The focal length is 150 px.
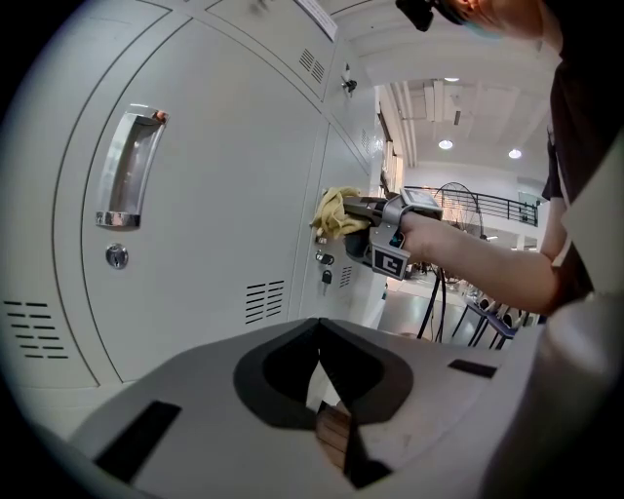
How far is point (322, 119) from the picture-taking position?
0.236 metres

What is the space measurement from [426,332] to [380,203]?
205.6 centimetres

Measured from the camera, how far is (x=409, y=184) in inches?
218.66

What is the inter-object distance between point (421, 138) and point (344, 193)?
6.369 m

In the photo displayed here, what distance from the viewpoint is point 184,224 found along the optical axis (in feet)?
0.375

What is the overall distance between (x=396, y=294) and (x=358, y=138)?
9.860ft

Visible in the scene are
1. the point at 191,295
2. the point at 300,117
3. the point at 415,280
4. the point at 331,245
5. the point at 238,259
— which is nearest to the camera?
the point at 191,295

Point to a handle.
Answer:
[131,168]

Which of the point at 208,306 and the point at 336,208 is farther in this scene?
the point at 336,208

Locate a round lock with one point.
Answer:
(118, 256)

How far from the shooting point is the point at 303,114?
0.198 meters

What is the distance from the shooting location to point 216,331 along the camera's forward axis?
0.153 meters

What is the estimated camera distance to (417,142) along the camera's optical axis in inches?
160.83

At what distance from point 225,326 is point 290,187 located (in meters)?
0.217

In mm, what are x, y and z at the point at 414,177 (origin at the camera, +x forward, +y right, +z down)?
(5326, 4333, -3008)

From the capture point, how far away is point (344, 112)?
293 millimetres

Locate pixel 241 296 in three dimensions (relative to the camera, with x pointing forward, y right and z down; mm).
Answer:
(178, -98, 66)

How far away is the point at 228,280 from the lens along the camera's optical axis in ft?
0.529

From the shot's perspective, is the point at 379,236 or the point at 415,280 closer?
the point at 379,236
